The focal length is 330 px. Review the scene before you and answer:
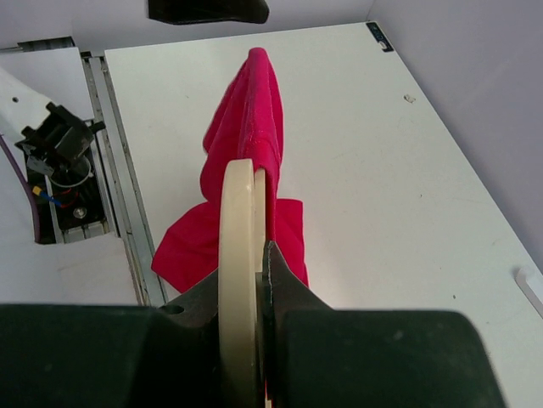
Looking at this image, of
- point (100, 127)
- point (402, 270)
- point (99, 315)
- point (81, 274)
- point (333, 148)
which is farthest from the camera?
point (333, 148)

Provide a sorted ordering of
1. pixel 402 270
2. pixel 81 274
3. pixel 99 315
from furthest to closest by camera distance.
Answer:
pixel 402 270, pixel 81 274, pixel 99 315

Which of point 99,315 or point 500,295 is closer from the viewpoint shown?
point 99,315

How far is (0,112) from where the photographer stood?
0.404m

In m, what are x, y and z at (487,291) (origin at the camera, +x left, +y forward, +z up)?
(-0.413, 0.630, -0.159)

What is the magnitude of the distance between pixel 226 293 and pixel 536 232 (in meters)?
0.816

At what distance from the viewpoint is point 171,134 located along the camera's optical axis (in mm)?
641

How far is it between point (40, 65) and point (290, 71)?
51.6 centimetres

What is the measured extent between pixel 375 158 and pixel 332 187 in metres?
0.132

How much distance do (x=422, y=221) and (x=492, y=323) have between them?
22.1 centimetres

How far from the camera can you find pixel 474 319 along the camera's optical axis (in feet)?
1.972

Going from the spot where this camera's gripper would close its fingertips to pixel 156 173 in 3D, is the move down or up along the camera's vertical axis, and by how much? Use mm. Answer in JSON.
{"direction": "up", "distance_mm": 81}

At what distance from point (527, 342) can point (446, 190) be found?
1.044 feet

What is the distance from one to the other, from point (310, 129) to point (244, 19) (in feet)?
1.555

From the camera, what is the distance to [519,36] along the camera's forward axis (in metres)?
0.611

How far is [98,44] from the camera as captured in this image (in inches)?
28.07

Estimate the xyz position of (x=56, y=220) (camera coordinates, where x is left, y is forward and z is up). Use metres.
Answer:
(0.348, 0.532, -0.018)

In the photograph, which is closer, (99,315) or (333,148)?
(99,315)

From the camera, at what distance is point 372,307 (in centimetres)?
57.5

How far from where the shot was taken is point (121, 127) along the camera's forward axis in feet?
2.080

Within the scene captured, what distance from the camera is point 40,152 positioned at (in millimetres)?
443

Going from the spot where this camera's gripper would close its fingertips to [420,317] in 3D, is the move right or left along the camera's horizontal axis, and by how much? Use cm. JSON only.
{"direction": "right", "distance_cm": 2.2}

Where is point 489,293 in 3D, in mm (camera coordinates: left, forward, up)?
(-418, 629, -162)

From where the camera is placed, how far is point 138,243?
21.67 inches

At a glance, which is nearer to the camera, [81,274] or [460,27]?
[81,274]

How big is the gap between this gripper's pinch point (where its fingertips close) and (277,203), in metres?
0.466

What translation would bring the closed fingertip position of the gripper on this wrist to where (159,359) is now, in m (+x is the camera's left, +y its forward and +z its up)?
(0.005, -0.115, 0.001)
